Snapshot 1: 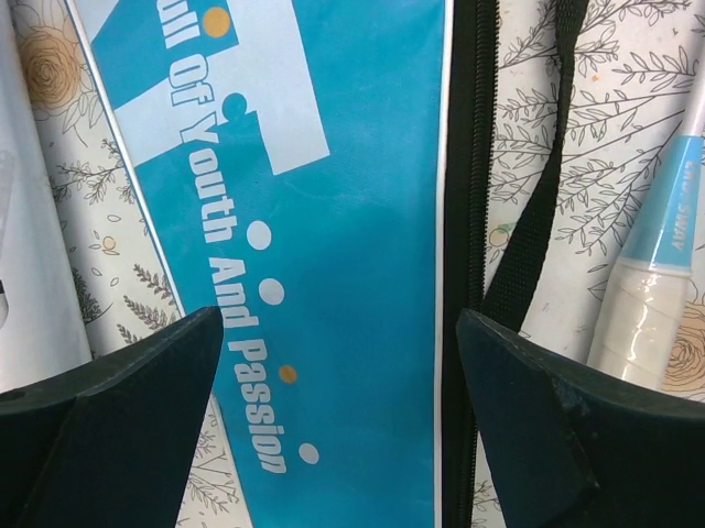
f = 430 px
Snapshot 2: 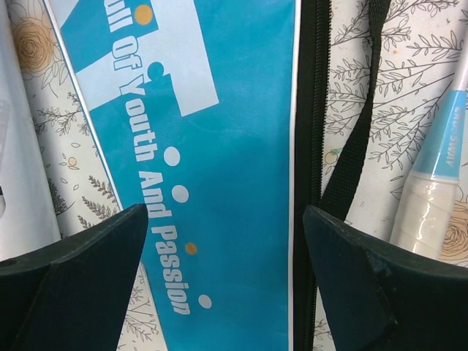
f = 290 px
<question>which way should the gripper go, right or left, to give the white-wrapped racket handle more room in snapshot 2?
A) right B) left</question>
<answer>B) left</answer>
